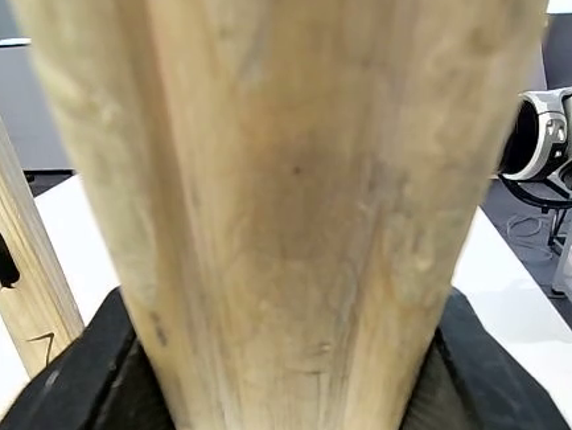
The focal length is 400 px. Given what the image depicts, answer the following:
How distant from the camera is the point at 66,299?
224 mm

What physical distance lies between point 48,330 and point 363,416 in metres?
0.211

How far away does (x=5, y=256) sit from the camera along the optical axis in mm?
204

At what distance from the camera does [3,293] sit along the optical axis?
0.214 meters

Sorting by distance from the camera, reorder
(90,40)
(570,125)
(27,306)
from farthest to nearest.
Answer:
(570,125)
(27,306)
(90,40)

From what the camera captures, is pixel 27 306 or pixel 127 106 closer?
pixel 127 106

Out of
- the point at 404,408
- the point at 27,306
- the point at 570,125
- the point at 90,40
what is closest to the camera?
the point at 90,40

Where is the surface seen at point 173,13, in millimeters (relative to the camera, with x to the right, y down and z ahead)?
(-13, -23, 48)

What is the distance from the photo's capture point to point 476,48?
0.188 feet

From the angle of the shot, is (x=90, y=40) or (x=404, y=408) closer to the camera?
(x=90, y=40)

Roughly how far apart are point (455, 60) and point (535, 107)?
354 mm

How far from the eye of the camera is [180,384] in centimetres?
6.6

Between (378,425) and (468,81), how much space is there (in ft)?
0.192

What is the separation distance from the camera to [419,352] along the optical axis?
0.063m

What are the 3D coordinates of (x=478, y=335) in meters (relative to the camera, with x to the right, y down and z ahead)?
(0.032, 0.020, 0.065)

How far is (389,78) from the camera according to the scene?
0.166ft

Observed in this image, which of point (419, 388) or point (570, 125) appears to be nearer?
point (419, 388)

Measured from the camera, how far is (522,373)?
6.0 cm

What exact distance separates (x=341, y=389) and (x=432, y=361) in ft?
0.052

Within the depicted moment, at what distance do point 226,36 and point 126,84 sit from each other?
0.047 ft

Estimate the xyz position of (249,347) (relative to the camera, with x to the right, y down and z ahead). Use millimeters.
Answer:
(-6, 21, 61)

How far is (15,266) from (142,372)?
0.604 ft

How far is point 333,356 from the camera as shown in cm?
6.2
